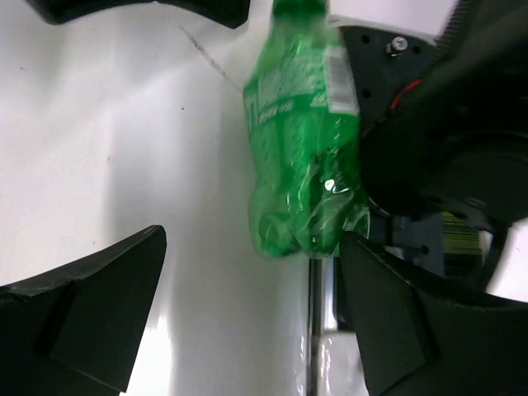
lateral correction for the green bottle seen at column 308, row 197 - Right: 25 millimetres
the green bottle seen at column 308, row 197 approach depth from the jaw tips - 6 millimetres
